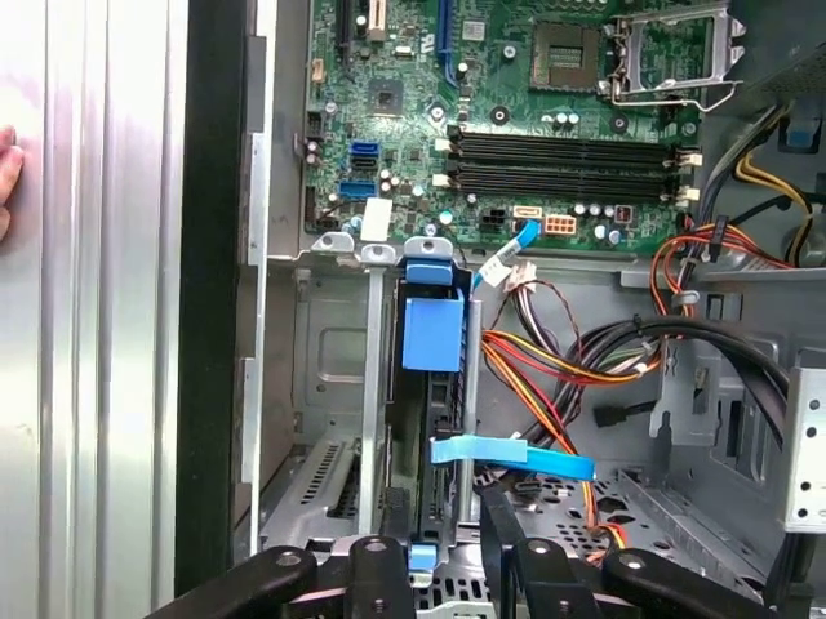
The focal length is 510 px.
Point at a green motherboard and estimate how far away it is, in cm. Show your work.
Position in the image: (462, 110)
Opposite edges: (306, 127), (697, 127)
Span in the image = 697 − 306 = 391 px
True span ≈ 24.1 cm
Depth = focal length × true span ÷ span in the image = 510 × 24.1 ÷ 391 = 31.4 cm
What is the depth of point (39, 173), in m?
0.337
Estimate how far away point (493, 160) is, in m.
0.313
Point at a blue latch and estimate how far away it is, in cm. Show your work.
Position in the image: (509, 451)
Opposite edges: (432, 446), (593, 465)
Span in the image = √((593 − 432)² + (465 − 446)²) = 162 px
True span ≈ 6.1 cm
Depth = focal length × true span ÷ span in the image = 510 × 6.1 ÷ 162 = 19.2 cm
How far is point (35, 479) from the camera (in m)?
0.350
